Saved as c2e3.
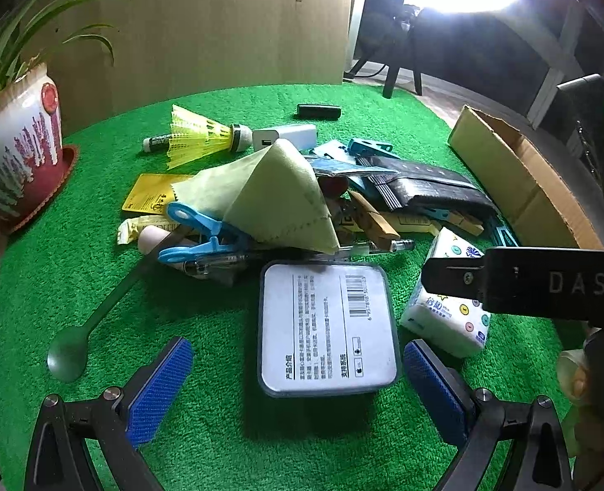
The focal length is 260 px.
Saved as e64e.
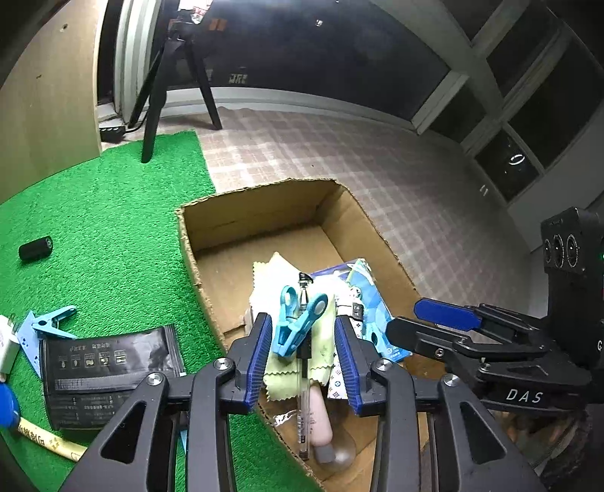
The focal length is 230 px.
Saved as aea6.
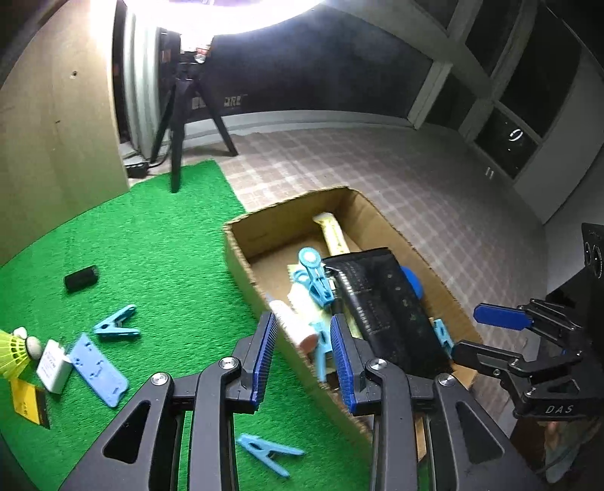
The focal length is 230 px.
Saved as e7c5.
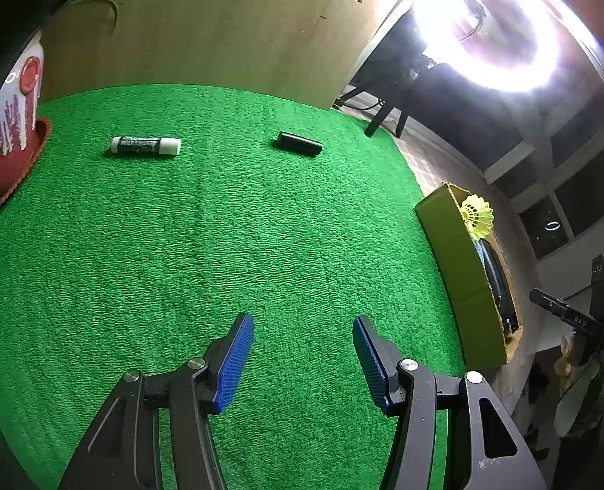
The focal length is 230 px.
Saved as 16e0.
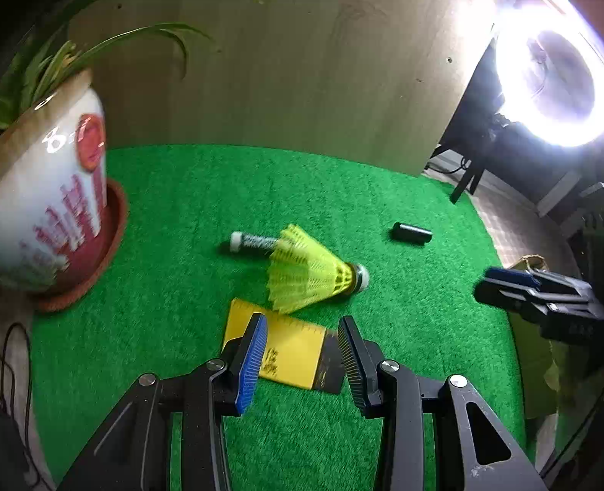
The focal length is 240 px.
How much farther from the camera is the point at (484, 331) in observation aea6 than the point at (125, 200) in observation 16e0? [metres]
0.094

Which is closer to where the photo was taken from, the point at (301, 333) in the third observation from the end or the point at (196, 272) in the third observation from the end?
point at (301, 333) in the third observation from the end

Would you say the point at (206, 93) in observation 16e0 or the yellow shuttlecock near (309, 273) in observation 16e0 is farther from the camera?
point at (206, 93) in observation 16e0

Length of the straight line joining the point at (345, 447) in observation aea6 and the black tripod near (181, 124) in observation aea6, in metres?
0.410

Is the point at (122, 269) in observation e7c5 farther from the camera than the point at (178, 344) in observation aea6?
Nope

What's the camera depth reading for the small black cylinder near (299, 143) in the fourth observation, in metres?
0.237

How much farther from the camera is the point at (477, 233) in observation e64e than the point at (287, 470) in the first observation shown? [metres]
0.399

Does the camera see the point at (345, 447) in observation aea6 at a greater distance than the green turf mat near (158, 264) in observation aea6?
Nope

